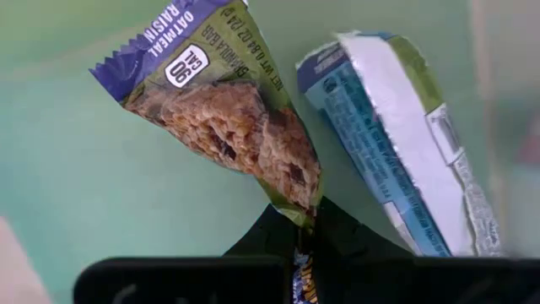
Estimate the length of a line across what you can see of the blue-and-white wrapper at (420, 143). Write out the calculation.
Real size: about 3.4 cm
Edges: (365, 182), (451, 122)
Size in pixels = sqrt((451 - 365)^2 + (182 - 122)^2) = 105 px
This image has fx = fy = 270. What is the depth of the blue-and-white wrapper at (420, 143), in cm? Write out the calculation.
Depth = focal length * real size / size in pixels = 270 * 3.4 / 105 = 8.7 cm
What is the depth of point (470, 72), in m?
0.103
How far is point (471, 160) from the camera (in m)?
0.111
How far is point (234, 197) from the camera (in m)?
0.130
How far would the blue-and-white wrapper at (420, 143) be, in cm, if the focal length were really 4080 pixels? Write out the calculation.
Depth = focal length * real size / size in pixels = 4080 * 3.4 / 105 = 132.1 cm
